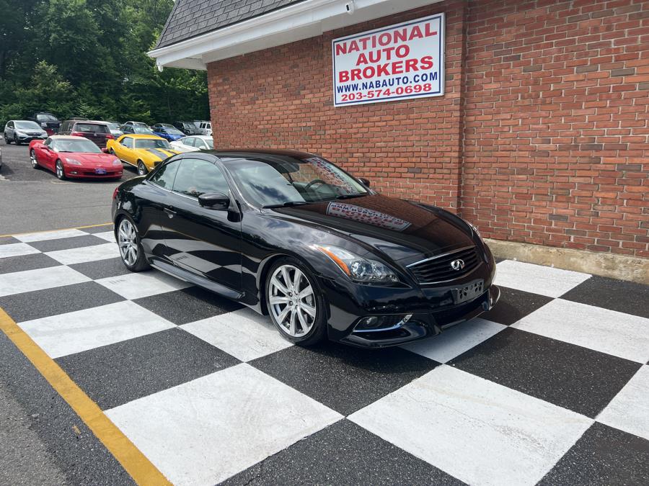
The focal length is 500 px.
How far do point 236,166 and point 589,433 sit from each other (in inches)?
138

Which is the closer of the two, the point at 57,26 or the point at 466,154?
the point at 466,154

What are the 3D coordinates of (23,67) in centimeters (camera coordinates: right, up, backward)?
(-2421, 1415, -3994)

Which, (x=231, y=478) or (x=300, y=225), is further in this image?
(x=300, y=225)

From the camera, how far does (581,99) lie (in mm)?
5637

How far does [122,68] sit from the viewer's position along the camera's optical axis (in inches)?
1738

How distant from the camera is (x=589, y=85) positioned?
5559mm

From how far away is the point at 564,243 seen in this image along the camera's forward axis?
602 centimetres

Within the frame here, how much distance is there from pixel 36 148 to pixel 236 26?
11850mm

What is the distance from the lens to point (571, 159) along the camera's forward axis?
229 inches

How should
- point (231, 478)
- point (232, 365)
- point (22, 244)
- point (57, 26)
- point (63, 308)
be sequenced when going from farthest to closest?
1. point (57, 26)
2. point (22, 244)
3. point (63, 308)
4. point (232, 365)
5. point (231, 478)

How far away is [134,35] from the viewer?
1738 inches

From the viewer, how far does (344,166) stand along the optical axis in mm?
8328

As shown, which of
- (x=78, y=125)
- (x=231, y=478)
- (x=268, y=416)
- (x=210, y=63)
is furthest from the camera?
(x=78, y=125)

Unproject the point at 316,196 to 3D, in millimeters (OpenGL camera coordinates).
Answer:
(-77, 437, -4629)

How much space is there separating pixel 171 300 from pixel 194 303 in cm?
25

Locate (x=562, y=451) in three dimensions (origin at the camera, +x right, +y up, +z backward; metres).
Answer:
(1.22, -1.07, -2.54)

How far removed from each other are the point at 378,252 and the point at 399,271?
0.20 meters

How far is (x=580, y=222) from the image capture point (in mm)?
5844

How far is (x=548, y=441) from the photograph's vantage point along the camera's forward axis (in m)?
2.64

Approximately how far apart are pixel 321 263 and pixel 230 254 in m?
1.12

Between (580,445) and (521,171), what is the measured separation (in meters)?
4.32
